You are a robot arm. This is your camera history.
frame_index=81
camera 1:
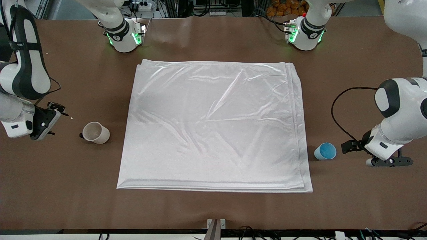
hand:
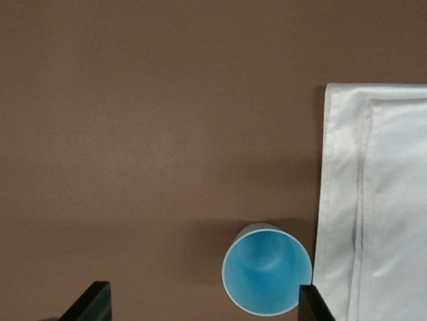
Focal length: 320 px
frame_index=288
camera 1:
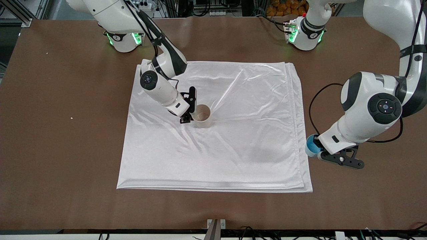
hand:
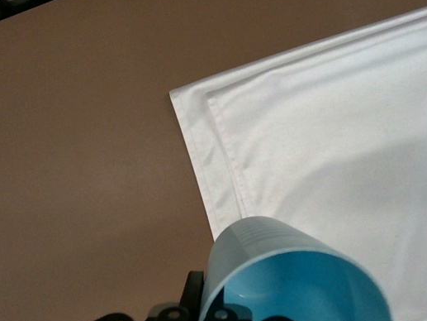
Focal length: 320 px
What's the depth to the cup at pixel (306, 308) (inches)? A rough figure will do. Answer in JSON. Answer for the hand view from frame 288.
{"estimate_in": 7}
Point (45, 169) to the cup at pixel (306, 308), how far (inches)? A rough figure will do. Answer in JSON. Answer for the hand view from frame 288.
{"estimate_in": 15}
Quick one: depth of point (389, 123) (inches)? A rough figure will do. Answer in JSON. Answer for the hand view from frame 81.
{"estimate_in": 13}
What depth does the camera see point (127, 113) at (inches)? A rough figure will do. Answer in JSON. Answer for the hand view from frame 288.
{"estimate_in": 16}
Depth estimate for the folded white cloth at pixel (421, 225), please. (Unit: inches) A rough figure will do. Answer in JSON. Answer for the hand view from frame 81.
{"estimate_in": 13}
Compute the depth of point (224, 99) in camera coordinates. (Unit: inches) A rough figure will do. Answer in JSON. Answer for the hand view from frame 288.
{"estimate_in": 15}
